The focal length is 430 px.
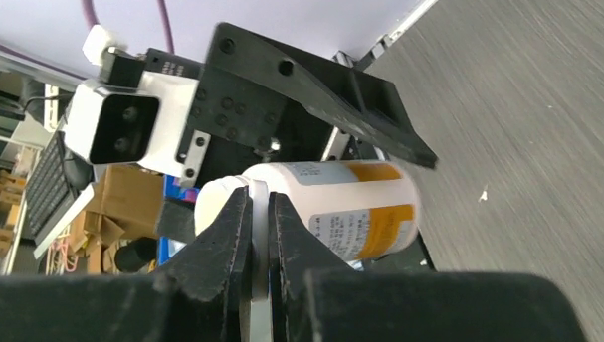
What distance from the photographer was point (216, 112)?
9.29 inches

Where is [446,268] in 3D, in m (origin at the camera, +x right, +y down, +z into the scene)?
(0.181, 0.123, 0.565)

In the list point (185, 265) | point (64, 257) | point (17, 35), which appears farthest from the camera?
point (64, 257)

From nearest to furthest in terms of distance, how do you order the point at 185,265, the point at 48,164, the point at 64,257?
1. the point at 185,265
2. the point at 48,164
3. the point at 64,257

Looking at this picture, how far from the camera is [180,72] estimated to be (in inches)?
11.64

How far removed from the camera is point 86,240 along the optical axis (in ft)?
9.455

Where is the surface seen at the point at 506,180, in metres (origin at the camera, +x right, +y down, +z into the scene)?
(0.244, 0.010, 0.534)

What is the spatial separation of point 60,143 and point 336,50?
1.829ft

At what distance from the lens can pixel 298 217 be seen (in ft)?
0.367

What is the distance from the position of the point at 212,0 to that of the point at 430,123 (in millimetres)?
408

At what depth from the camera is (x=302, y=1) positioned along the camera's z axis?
74.2cm

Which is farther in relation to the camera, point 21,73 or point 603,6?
point 21,73

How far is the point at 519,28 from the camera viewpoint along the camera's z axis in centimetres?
56.8

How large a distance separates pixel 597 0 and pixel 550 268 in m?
0.308

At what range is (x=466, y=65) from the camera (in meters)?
0.617

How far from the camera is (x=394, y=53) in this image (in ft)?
2.399

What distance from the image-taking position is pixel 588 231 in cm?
45.8

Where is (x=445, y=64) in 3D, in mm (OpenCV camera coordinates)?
(211, -159, 646)

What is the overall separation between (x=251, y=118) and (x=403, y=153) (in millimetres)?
95

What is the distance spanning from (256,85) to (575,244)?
40.1cm

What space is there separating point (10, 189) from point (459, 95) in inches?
161.55

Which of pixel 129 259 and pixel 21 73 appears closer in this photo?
pixel 21 73

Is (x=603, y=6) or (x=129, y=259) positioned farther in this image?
(x=129, y=259)
